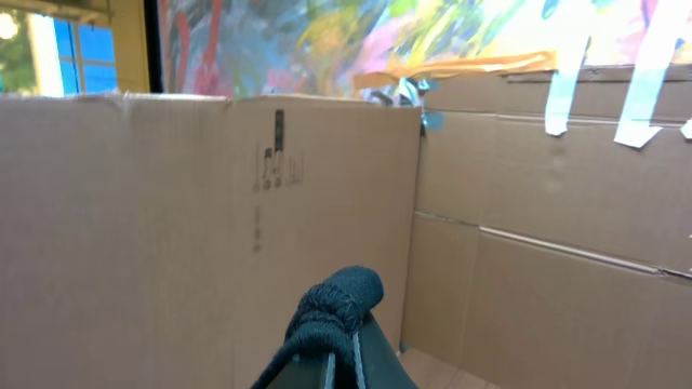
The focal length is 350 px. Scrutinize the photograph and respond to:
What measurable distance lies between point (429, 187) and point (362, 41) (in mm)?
507

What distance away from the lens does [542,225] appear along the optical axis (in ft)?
2.86

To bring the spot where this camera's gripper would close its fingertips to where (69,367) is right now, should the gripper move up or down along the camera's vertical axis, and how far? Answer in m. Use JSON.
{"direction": "down", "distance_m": 0.148}

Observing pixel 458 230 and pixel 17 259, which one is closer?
pixel 17 259

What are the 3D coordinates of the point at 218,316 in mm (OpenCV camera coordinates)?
(-192, 181, 524)

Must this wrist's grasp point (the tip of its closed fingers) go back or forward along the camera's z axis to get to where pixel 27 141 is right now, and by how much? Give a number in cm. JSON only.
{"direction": "forward", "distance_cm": 20.3}

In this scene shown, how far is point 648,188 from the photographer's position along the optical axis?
2.409 ft

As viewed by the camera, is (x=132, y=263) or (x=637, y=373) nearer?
(x=132, y=263)

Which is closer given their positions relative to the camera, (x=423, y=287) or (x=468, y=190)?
(x=468, y=190)

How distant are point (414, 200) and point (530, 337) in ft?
1.58

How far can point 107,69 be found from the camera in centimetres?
239.1

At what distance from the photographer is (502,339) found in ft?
3.22

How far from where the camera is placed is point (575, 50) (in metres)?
0.78

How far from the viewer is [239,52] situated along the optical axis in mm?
1478

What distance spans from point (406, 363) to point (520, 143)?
740 millimetres

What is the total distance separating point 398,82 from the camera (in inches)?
41.45

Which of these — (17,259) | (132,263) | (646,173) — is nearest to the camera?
(17,259)

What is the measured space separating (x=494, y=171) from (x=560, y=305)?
37.3cm

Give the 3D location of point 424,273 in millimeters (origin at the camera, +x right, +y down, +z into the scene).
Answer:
(241, 246, 1096)

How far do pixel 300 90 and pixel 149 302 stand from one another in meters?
1.01

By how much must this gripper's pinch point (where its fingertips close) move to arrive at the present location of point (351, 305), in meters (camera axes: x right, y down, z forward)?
(0.002, -0.007, -0.010)

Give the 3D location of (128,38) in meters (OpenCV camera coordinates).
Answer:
(-1.383, -0.991, 2.195)

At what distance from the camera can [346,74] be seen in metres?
1.16

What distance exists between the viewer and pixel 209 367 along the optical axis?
1.742 feet

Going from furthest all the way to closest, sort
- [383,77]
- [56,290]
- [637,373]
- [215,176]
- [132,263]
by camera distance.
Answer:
[383,77] → [637,373] → [215,176] → [132,263] → [56,290]

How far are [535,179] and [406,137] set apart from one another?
338mm

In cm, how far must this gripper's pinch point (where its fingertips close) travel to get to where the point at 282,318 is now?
60.6
